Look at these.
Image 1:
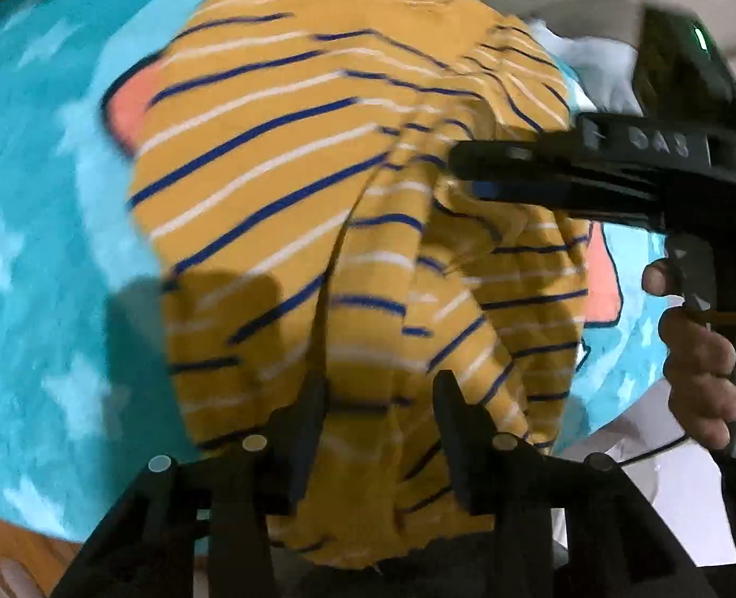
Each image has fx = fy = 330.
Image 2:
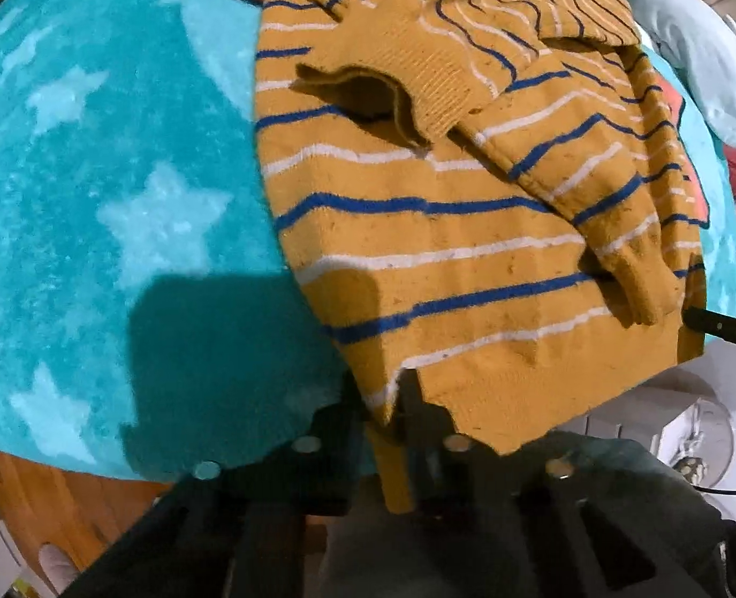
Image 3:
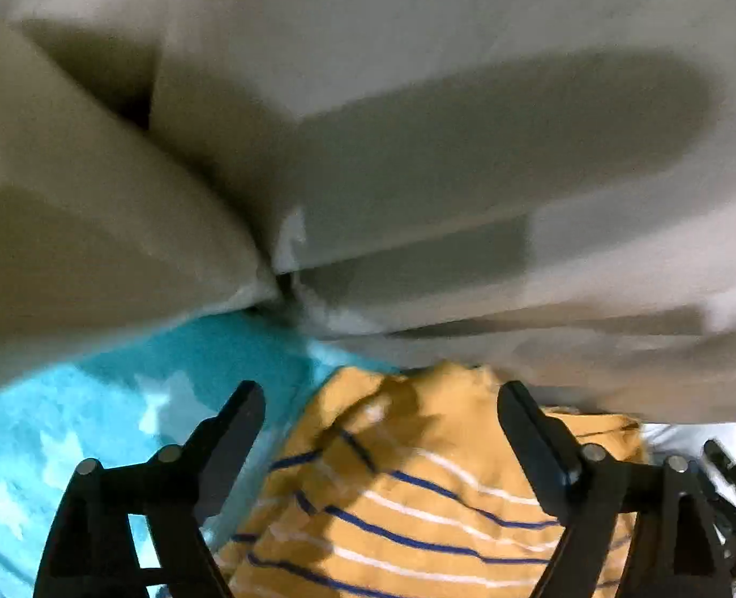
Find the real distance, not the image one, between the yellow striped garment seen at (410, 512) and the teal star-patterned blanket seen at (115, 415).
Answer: 211 mm
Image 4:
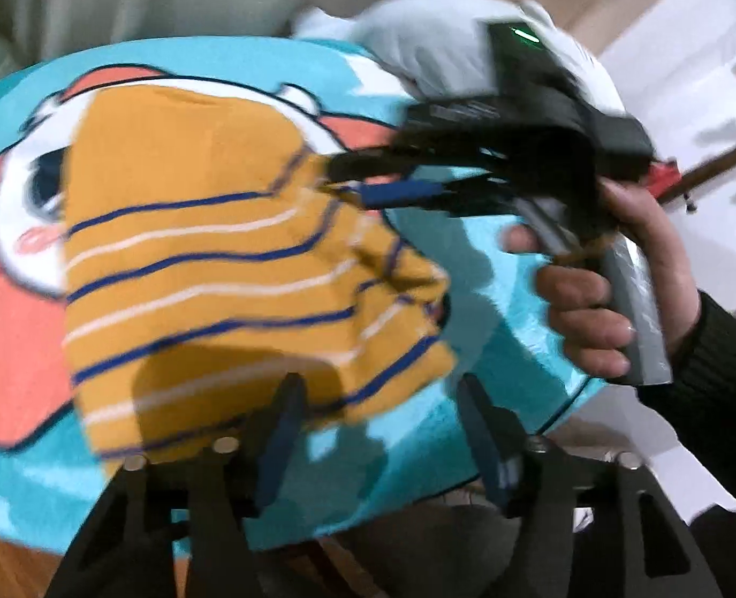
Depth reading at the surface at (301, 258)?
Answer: 190 mm
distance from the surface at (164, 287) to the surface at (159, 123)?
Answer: 106 mm
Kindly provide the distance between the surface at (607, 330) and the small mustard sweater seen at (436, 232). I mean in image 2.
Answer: 117 mm
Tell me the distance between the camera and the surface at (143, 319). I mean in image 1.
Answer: 135 mm
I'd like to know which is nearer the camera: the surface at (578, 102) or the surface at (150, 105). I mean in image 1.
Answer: the surface at (150, 105)
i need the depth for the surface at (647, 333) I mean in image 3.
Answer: 134 mm
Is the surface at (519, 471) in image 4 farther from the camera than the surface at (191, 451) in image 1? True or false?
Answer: false
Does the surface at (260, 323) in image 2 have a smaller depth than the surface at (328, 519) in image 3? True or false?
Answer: true
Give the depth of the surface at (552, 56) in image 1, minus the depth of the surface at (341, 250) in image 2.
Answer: 205 mm
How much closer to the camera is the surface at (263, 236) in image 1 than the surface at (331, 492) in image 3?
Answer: 30 mm
